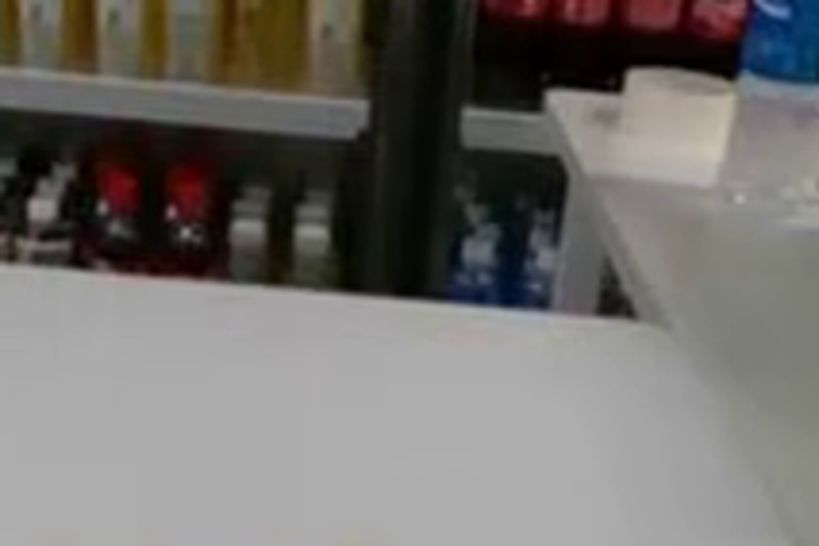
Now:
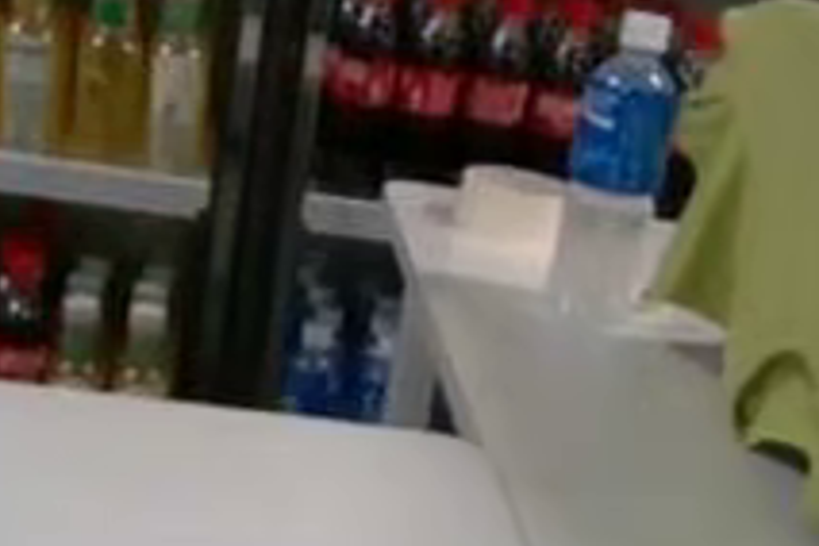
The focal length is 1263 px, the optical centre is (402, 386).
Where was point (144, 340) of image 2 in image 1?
[309, 260]
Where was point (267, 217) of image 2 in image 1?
[424, 138]
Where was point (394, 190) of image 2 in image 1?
[555, 98]
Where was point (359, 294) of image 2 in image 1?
[516, 210]
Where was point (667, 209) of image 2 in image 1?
out of view
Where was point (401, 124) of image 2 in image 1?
[558, 34]
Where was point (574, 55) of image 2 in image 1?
out of view
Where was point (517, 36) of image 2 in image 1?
out of view
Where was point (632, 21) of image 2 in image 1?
out of view
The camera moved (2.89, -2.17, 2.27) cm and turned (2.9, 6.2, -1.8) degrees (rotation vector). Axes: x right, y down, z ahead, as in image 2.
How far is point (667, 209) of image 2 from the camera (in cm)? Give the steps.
Match in image 1: out of view, so can't triangulate
Depth ≈ 137.1 cm
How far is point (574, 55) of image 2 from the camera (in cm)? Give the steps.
Match in image 1: out of view, so can't triangulate
Depth ≈ 131.5 cm
